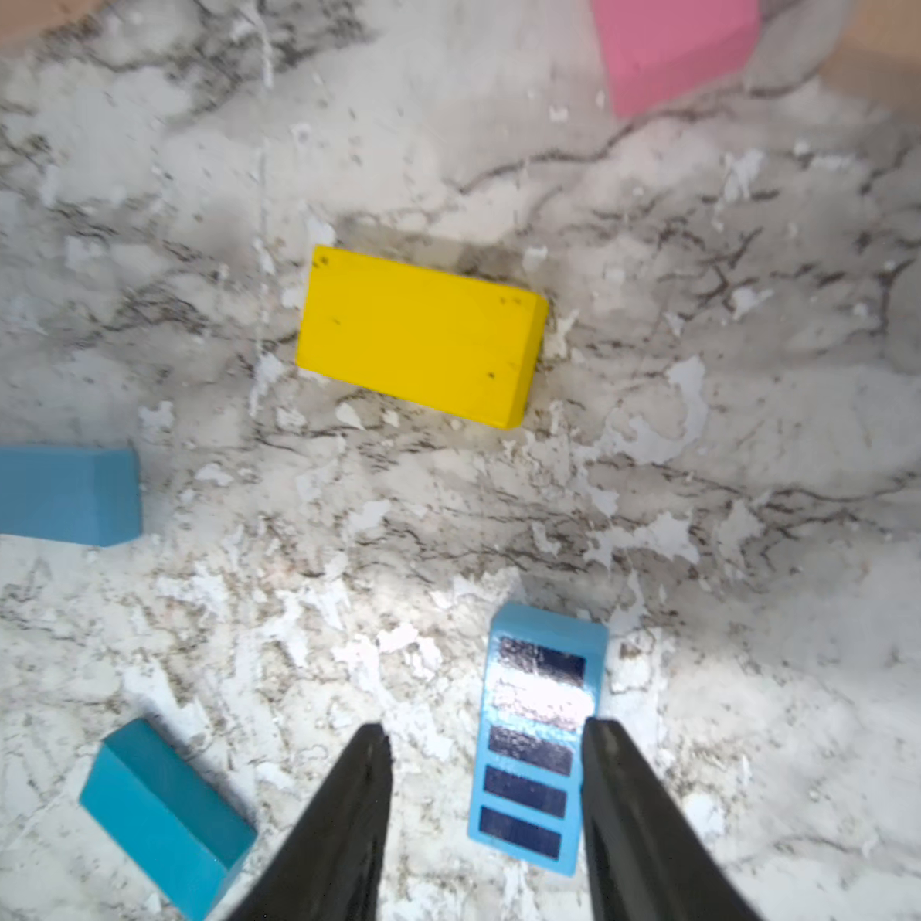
How long is the light blue block at [180, 832] at its longest point? Approximately 61mm.
depth of the light blue block at [180, 832] Somewhere near 169mm.
